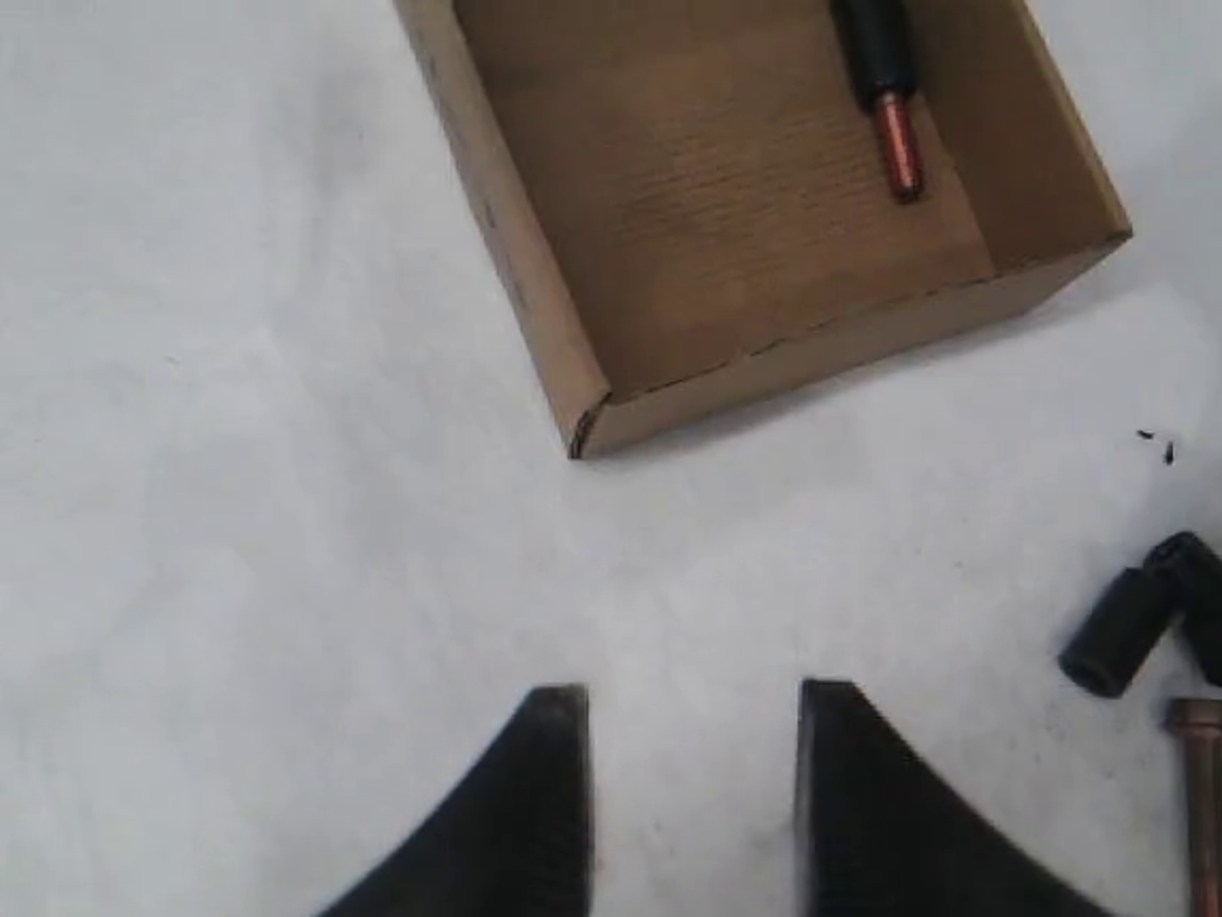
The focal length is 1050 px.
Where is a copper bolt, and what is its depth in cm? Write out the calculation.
Location: (892, 111)
Endpoints: (886, 92), (913, 200)
Span in the image = sqrt((913 - 886)**2 + (200 - 92)**2) = 111 px
Real span ~ 3.1 cm
Distance = focal length * real span / span in the image = 1050 * 3.1 / 111 = 29.3 cm
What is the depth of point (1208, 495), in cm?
31.1
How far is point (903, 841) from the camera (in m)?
0.082
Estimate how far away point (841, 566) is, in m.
0.283
